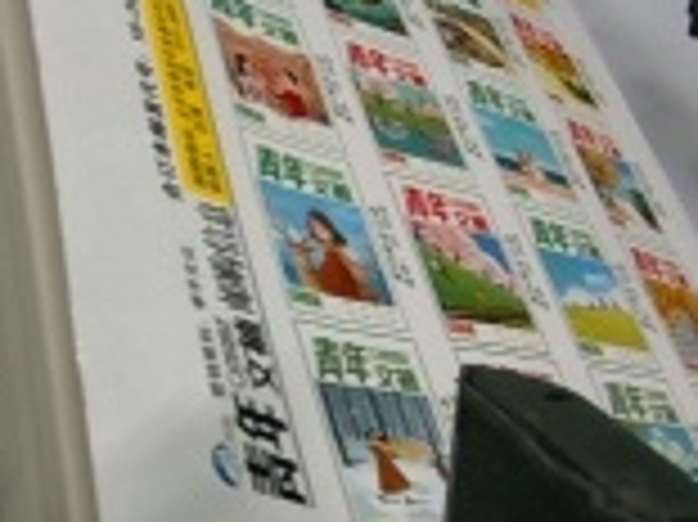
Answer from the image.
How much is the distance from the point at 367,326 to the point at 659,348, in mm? roughly 112 mm
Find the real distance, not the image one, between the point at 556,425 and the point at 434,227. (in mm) roughly 132 mm
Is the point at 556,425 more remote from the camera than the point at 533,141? nope
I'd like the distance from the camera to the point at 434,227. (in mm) roughly 220 mm
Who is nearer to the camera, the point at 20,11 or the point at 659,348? the point at 20,11
